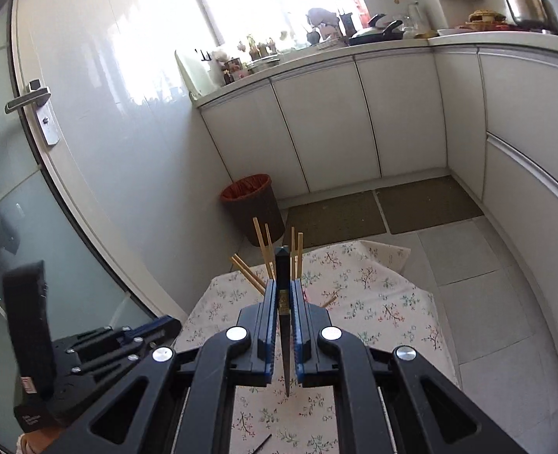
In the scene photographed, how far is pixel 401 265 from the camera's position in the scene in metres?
0.612

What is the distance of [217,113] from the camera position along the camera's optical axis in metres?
1.096

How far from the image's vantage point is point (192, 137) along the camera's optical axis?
3.342 ft

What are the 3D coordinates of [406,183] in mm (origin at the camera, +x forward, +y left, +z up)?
(1195, -712, 243)

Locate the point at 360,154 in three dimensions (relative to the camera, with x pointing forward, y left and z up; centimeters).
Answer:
(112.8, -41.1, 36.9)

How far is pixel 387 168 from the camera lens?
114.8 cm

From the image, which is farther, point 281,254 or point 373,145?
point 373,145

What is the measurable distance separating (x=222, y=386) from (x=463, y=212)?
1195 millimetres

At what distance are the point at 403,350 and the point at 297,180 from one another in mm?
1251

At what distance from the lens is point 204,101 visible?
104.3 cm

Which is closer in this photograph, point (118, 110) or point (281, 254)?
point (281, 254)

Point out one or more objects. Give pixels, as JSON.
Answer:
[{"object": "wooden chopsticks", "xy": [265, 247]}, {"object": "glass door", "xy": [24, 189]}]

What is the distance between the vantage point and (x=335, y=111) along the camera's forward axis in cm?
101.2

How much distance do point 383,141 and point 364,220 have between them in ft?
1.351

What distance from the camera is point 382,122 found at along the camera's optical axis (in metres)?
1.000

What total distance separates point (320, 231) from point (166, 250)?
0.711m

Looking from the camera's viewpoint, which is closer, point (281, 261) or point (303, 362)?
point (303, 362)

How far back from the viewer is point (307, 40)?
124.4 centimetres
